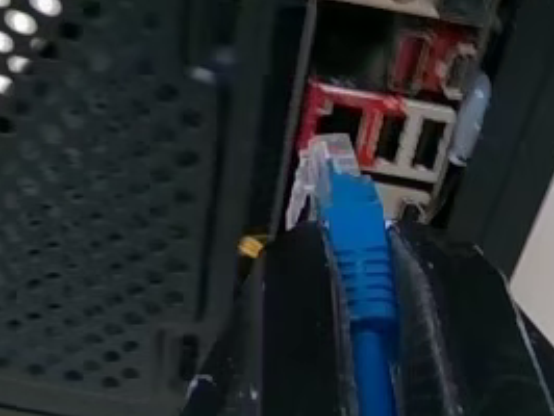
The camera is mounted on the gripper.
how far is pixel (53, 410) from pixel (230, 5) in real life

Just about 0.142 m.

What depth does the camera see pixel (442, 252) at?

Maybe 0.081 m.

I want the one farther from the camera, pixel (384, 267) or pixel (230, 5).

Pixel (230, 5) lies farther out.

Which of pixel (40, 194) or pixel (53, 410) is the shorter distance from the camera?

Looks like pixel (40, 194).

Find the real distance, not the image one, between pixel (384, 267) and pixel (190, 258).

Around 0.122 m, point to point.

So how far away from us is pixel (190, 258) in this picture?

Roughly 0.205 m from the viewpoint.

